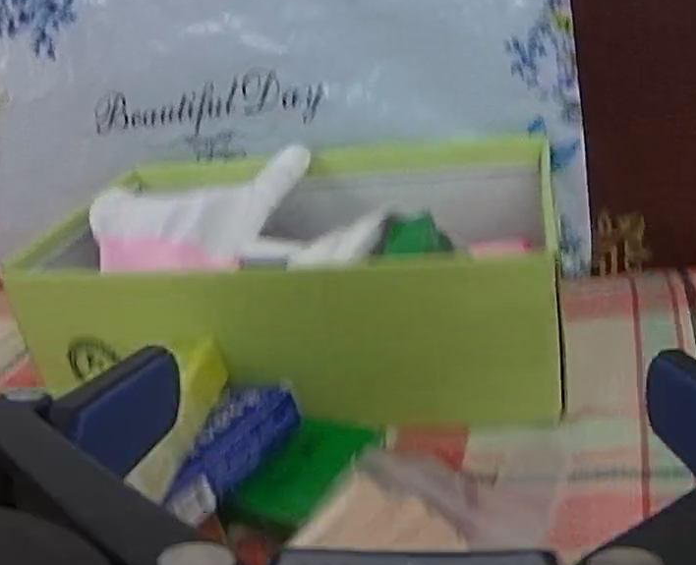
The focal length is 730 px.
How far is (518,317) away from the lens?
290mm

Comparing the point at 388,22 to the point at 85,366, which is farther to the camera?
the point at 388,22

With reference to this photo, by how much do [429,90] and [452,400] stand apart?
0.637ft

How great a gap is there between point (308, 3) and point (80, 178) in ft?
0.718

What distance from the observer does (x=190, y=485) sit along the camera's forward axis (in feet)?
0.824

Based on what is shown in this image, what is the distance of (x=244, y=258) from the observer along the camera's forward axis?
14.57 inches

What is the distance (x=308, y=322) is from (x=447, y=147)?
164mm

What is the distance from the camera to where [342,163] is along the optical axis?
1.446 feet

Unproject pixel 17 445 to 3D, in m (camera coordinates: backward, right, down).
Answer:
(-0.080, -0.040, 0.020)

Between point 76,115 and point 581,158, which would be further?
point 76,115

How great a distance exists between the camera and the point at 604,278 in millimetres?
430

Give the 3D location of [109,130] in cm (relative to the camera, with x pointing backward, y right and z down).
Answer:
(-48.6, -16.9, -10.2)

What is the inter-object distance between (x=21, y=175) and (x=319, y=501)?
0.383 m

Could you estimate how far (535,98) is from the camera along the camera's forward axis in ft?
1.330

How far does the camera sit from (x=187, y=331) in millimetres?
333

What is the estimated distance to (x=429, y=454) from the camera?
316 mm

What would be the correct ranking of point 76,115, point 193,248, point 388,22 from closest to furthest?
point 193,248 → point 388,22 → point 76,115

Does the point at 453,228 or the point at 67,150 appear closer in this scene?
the point at 453,228

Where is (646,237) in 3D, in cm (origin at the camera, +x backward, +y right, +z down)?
(-42.5, 18.3, -2.5)

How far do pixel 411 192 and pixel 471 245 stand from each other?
4.9 cm

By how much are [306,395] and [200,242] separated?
4.08 inches

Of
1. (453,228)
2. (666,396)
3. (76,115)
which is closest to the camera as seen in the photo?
(666,396)

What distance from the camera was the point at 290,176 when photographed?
419 millimetres
